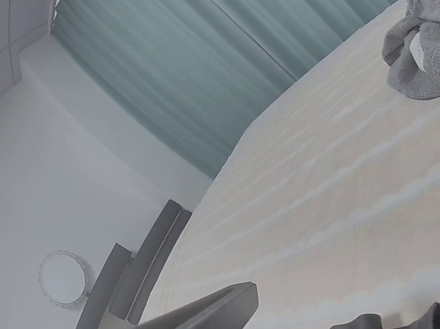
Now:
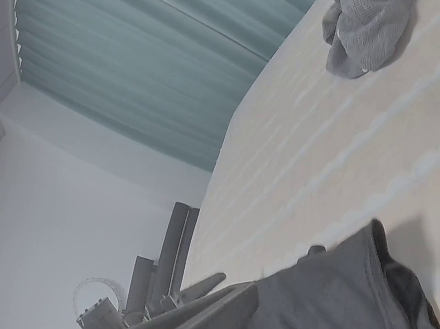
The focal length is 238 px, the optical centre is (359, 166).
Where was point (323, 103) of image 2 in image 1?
[378, 122]
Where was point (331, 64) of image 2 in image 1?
[397, 78]
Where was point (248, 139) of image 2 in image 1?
[263, 151]
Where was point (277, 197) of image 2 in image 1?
[296, 225]
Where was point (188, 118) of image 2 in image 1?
[203, 118]
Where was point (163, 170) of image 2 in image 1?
[165, 164]
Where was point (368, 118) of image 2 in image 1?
out of view
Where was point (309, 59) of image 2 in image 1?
[353, 78]
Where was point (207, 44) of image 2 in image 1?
[240, 49]
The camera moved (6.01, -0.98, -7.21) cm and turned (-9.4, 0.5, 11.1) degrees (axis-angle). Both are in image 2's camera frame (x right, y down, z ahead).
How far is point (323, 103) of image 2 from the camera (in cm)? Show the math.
Same point in image 1: (378, 122)
Lens distortion: small
Corrected for the turn = (378, 122) rotated by (9.4, -0.5, -11.1) degrees = (364, 77)
Disparity in x = 364 − 323 = 41 px
Pixels from centre = 364 − 359 = 5 px
Depth = (focal length × move right − pixels from centre × move ahead) / disparity = (238 × 6.01 − 5 × (-7.21)) / 41 = (1430.38 − (-36.05)) / 41 = 1466.43 / 41 = 35.8 cm
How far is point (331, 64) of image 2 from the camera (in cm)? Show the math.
Same point in image 1: (397, 78)
Lens distortion: too large to triangulate
Estimated depth ≈ 33.9 cm
